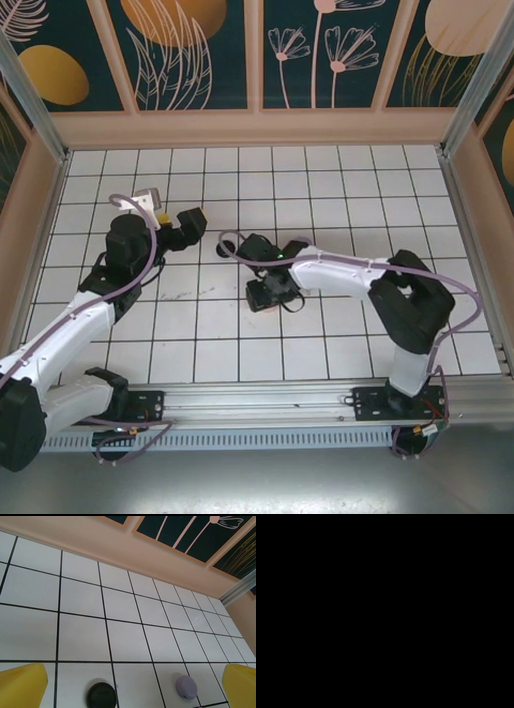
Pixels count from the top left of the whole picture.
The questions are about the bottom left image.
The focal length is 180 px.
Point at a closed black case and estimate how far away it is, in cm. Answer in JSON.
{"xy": [102, 697], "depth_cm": 27.7}
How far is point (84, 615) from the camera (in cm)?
37.6
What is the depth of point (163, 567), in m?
0.634
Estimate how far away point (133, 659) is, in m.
0.371
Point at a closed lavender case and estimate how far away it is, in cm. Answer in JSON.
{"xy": [187, 686], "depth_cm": 37.5}
